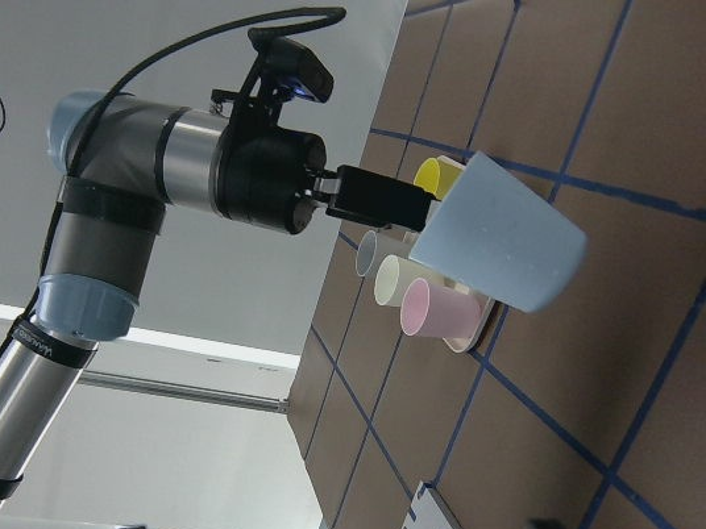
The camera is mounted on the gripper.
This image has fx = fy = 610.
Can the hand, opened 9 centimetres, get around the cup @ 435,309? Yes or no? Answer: yes
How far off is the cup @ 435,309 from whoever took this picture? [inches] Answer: 30.0 inches
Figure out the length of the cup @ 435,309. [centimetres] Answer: 10.0 centimetres
